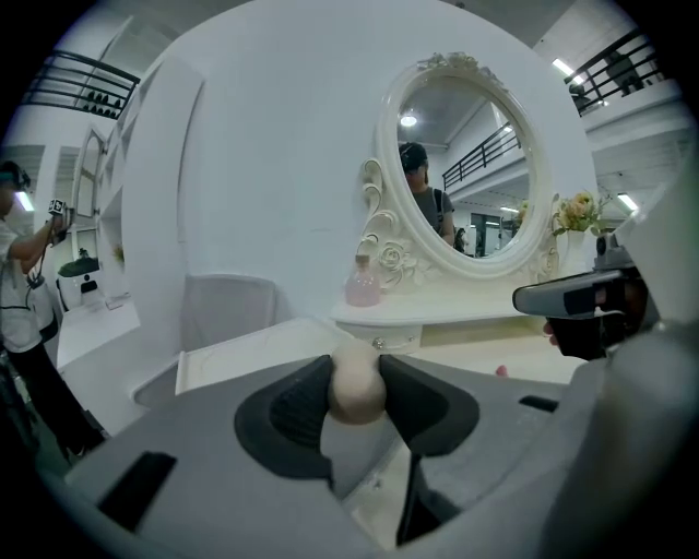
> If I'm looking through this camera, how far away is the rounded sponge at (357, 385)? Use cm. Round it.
I'd say 9 centimetres.
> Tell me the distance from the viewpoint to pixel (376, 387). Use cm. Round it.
Around 9 centimetres.
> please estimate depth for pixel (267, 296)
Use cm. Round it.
Somewhere near 45 centimetres.
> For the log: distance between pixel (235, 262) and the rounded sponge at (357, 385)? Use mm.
Looks like 556 millimetres.
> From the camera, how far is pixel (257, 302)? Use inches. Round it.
Depth: 17 inches.
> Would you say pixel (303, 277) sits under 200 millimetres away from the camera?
nope
